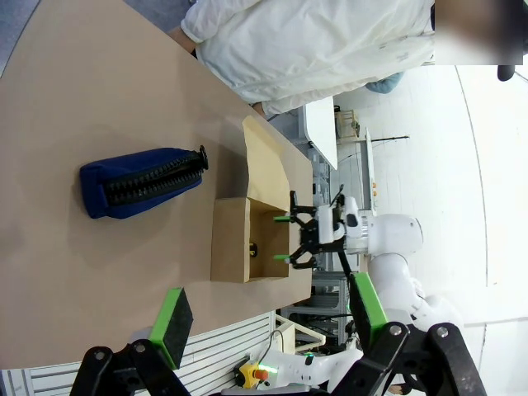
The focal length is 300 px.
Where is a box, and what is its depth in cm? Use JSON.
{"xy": [242, 219], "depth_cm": 62.5}
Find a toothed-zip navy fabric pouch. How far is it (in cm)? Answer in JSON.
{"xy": [124, 186], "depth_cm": 34.8}
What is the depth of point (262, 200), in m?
0.69
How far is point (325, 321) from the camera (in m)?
2.73
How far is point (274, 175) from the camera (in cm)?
76.4
